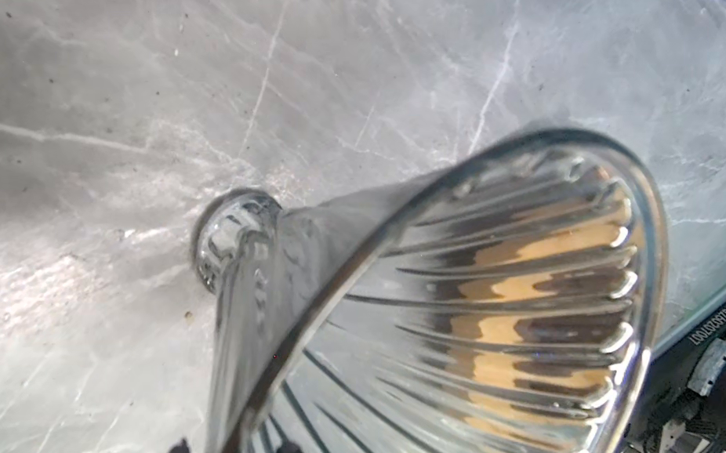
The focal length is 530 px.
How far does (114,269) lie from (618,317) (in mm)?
120

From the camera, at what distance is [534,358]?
0.467 ft

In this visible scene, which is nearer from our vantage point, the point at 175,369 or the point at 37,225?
the point at 37,225

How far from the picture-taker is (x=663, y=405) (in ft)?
1.284

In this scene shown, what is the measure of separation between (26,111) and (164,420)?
100 millimetres

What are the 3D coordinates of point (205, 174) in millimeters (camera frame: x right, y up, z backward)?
(-45, 14, -141)

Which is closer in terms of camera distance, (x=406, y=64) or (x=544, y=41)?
(x=406, y=64)

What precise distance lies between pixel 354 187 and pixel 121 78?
0.278 ft

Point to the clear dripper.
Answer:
(480, 364)

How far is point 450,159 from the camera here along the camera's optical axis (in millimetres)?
203

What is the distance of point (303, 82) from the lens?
0.151 meters

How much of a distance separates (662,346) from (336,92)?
1.021 ft

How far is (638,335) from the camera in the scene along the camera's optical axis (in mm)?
132

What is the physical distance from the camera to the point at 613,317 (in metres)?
0.132

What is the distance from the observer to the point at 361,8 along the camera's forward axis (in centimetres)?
15.5

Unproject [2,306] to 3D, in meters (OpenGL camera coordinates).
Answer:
(-0.090, -0.020, -0.118)

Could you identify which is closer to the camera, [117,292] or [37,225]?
[37,225]

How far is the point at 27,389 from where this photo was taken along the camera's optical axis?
13.0 cm
